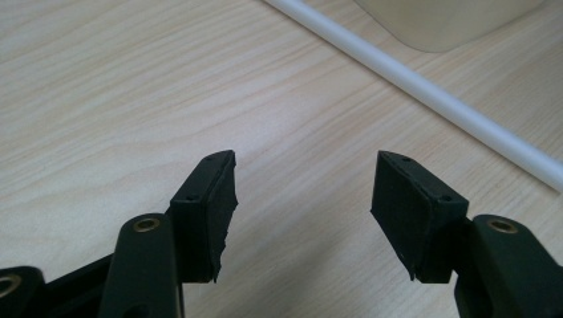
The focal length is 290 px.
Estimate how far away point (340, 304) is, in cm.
11.3
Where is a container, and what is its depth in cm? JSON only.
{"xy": [434, 24], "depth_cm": 16.4}
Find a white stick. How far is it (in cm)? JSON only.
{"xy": [534, 162], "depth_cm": 14.3}
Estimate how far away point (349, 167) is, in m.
0.140
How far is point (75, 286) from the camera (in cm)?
6.0
